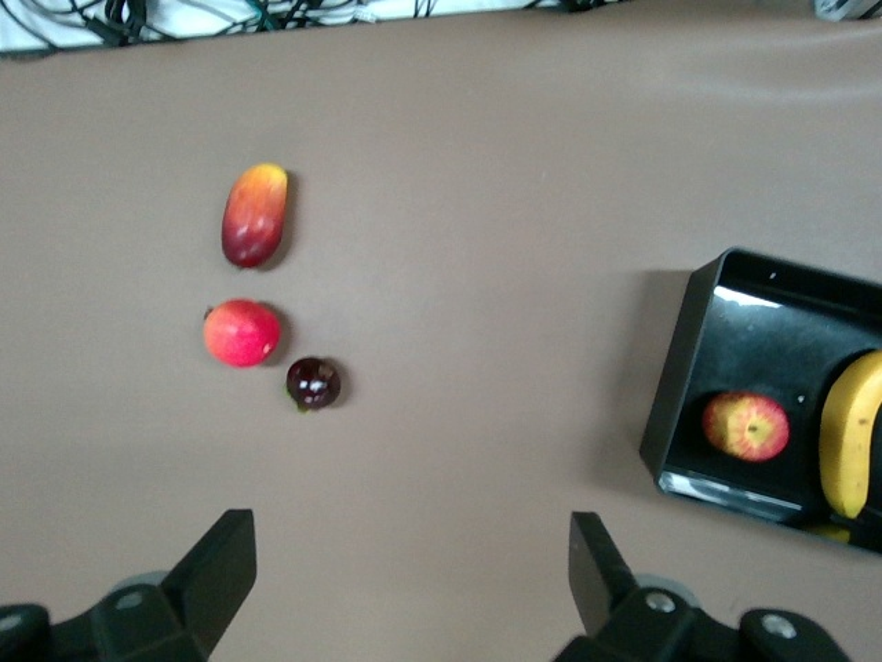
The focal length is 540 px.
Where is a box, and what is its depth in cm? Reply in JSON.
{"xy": [773, 327], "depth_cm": 58.2}
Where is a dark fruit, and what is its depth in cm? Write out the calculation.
Position in the image: (313, 379)
Edge pixels: (313, 357), (313, 410)
Apparent size = 410 − 357 = 53 px
True size ≈ 5.8 cm
Distance from the camera = focal length × true size ÷ apparent size = 540 × 5.8 ÷ 53 = 59.1 cm
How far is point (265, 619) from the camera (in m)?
0.65
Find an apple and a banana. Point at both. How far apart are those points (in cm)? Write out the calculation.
Apple: pixel (746, 424), depth ≈ 52.6 cm
Banana: pixel (852, 400), depth ≈ 53.8 cm
Offset across the image ≈ 11.8 cm
Depth offset = 53.8 − 52.6 = 1.2 cm
Total distance = √(offset across the image² + depth offset²) = √(11.8² + 1.2²) = 11.9 cm
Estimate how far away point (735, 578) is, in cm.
59.5
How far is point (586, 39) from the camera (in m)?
0.60
